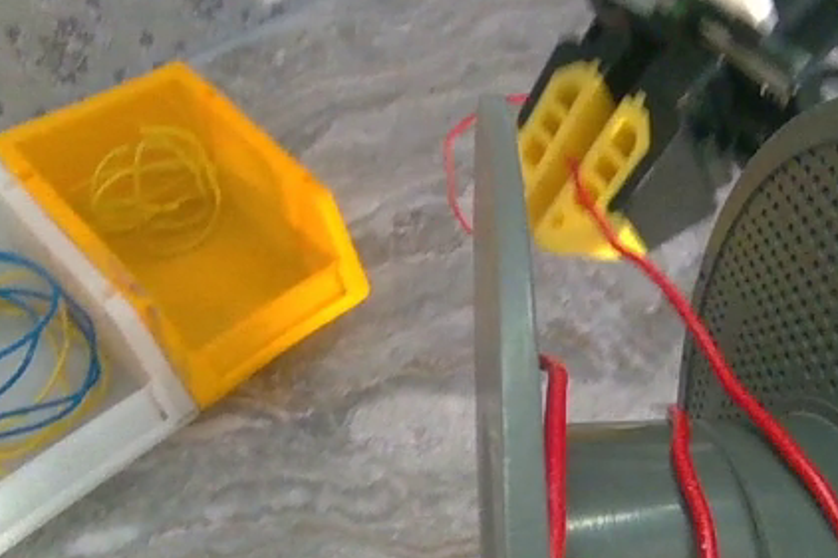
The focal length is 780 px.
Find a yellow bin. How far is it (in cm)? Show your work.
Position in the image: (267, 267)
Opposite edges: (99, 96), (298, 341)
Size in the image = sqrt((298 - 99)^2 + (341 - 96)^2) = 316 px
Physical size ≈ 18.4 cm
Depth = focal length * physical size / size in the image = 780 * 18.4 / 316 = 45.4 cm
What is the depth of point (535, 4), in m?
0.705
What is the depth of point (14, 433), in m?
0.381
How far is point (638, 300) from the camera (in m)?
0.544
